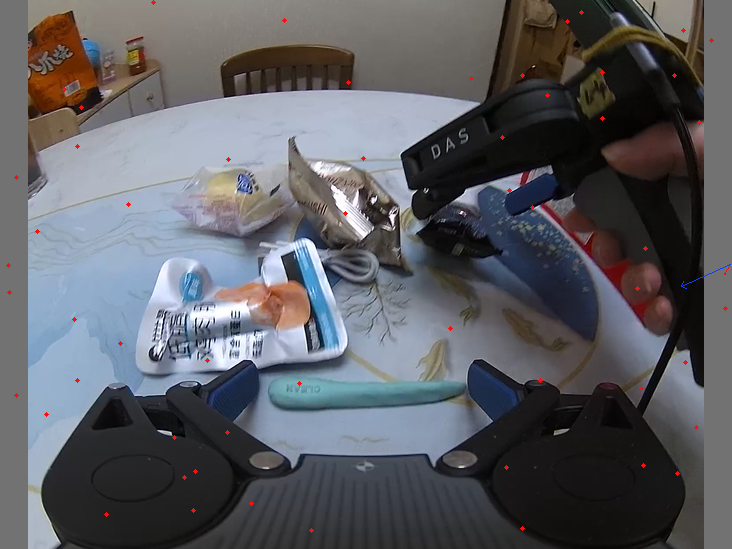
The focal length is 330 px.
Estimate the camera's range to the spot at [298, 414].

roughly 14cm

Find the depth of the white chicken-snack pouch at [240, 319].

roughly 16cm

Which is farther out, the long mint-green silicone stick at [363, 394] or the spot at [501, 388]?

the long mint-green silicone stick at [363, 394]

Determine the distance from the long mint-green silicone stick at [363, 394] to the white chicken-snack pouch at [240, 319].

roughly 7cm

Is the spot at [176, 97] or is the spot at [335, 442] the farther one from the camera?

the spot at [176, 97]

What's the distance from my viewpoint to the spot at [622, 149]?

roughly 8cm

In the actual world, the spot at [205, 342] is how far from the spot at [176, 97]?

roughly 116cm

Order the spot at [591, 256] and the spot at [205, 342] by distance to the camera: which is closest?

the spot at [205, 342]

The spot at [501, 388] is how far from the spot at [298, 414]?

roughly 9cm

